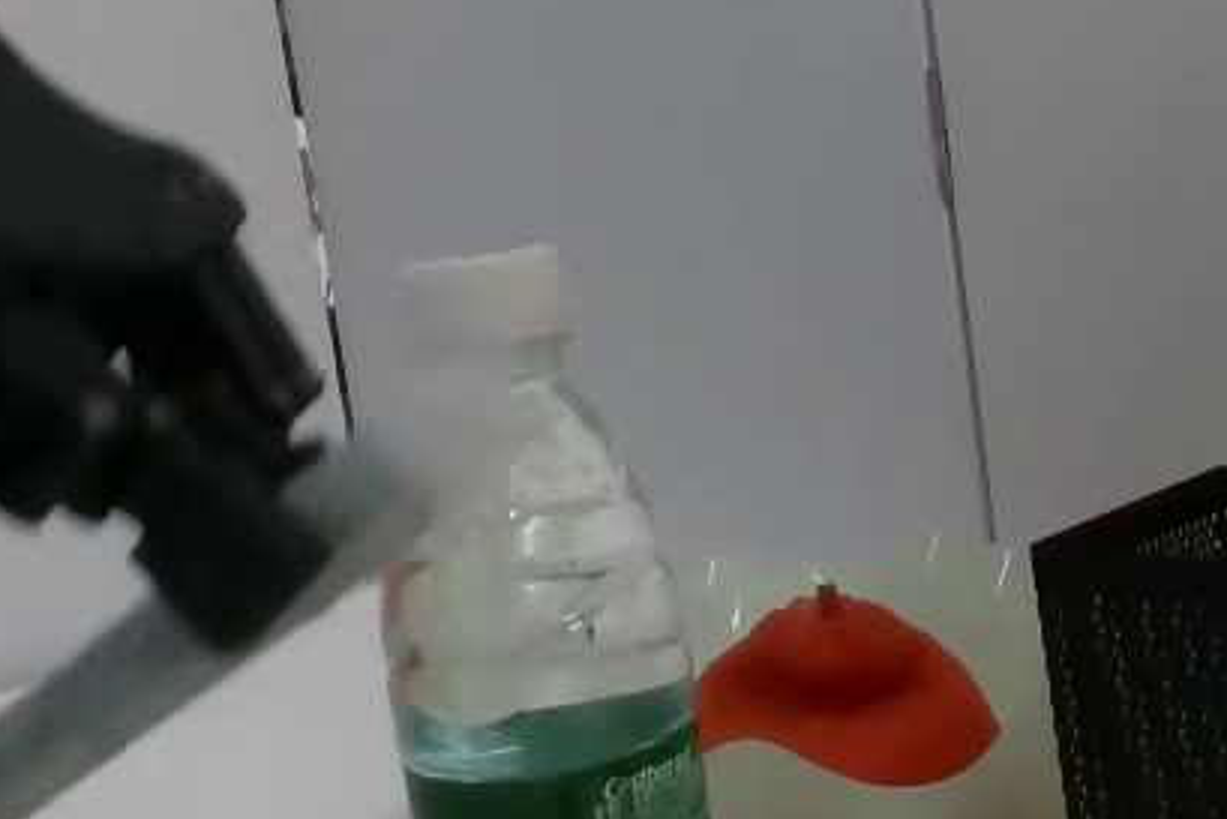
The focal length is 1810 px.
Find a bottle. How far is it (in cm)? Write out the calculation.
Location: (535, 631)
Edge pixels: (391, 698), (689, 659)
Size in the image = √((689 − 391)² + (698 − 659)²) = 301 px
Actual size ≈ 5.7 cm
Distance from the camera = focal length × actual size ÷ size in the image = 1810 × 5.7 ÷ 301 = 34.3 cm
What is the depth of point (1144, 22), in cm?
55.3
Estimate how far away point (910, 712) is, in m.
0.451
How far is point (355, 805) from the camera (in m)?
0.589
